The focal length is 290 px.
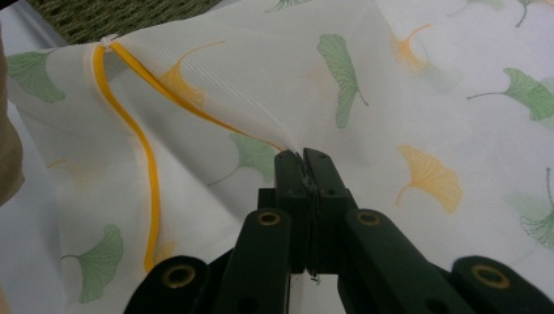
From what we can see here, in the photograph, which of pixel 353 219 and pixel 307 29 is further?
pixel 307 29

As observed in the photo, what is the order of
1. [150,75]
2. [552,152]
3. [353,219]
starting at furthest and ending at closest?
1. [552,152]
2. [150,75]
3. [353,219]

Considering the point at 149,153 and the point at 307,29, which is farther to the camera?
the point at 307,29

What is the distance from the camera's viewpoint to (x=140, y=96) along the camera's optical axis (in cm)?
26.3

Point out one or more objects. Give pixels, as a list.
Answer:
- mesh bag (261, 98)

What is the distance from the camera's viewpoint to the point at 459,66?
0.823 feet

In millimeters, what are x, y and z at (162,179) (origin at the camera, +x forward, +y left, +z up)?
(233, 93, -19)

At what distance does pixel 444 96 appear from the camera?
240 mm

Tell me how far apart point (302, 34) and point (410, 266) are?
26.5cm

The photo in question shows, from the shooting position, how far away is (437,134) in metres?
0.226

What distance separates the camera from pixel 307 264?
0.081 meters

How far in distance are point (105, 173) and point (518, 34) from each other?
389 millimetres

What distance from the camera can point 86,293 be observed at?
0.198 m

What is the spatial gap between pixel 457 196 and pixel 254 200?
0.148m

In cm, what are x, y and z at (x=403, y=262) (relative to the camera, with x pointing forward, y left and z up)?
(5.6, -2.5, -2.1)

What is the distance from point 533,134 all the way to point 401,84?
10.4cm

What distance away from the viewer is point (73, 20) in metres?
0.247

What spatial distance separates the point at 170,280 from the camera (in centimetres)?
5.4
